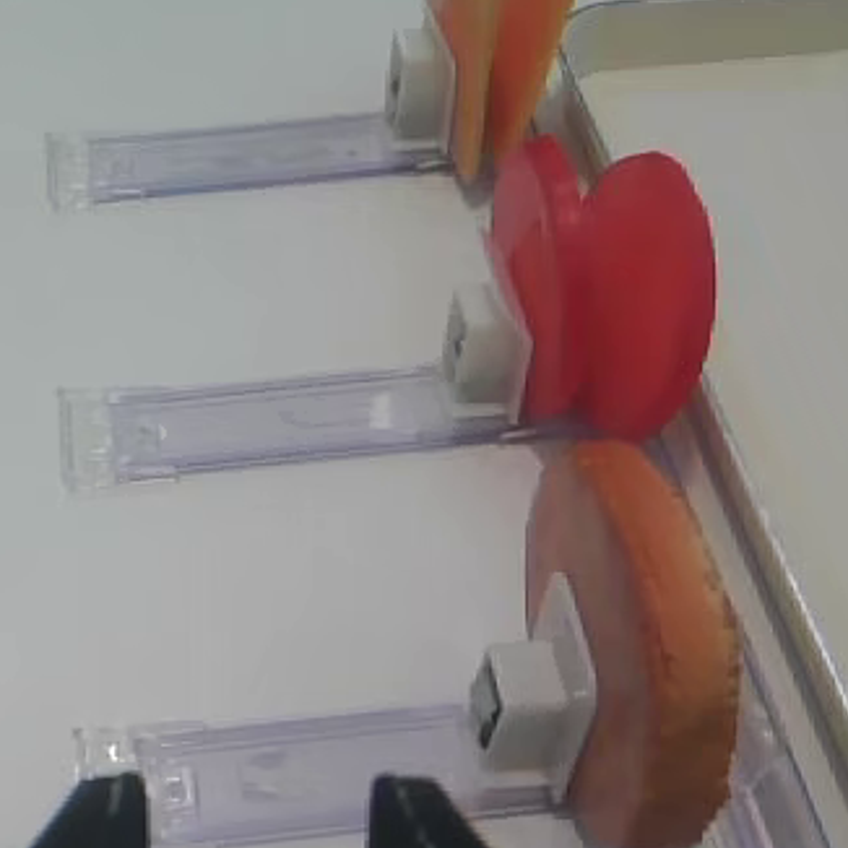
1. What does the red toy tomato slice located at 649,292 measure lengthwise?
approx. 3.2 inches
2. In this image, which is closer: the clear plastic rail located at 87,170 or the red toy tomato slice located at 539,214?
the red toy tomato slice
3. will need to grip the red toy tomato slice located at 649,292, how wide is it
approx. 1.4 inches
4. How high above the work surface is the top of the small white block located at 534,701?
approx. 2.2 inches
